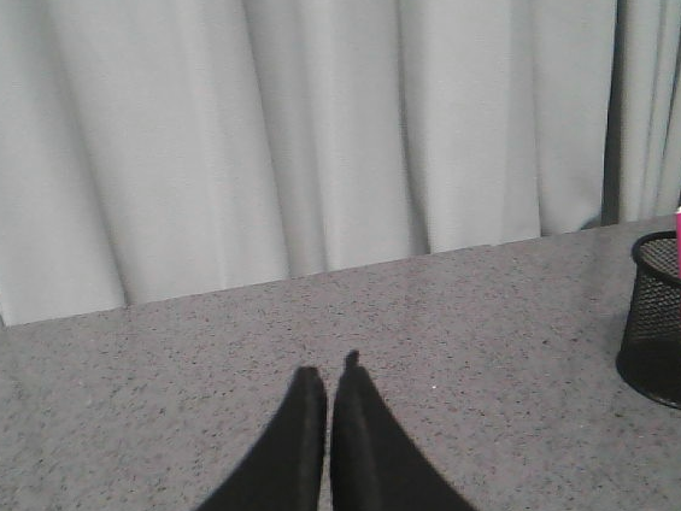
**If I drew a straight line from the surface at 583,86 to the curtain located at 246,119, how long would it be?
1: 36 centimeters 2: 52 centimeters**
1: 36 centimeters

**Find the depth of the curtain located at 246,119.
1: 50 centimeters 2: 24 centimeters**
1: 50 centimeters

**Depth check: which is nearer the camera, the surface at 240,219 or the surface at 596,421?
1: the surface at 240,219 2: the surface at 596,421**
2: the surface at 596,421

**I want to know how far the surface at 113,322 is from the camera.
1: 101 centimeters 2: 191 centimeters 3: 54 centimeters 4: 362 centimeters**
3: 54 centimeters

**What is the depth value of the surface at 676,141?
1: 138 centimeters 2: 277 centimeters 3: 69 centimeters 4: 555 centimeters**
3: 69 centimeters

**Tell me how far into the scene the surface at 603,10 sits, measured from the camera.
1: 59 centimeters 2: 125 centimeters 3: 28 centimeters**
1: 59 centimeters

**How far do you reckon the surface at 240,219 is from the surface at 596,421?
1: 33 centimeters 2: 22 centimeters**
1: 33 centimeters

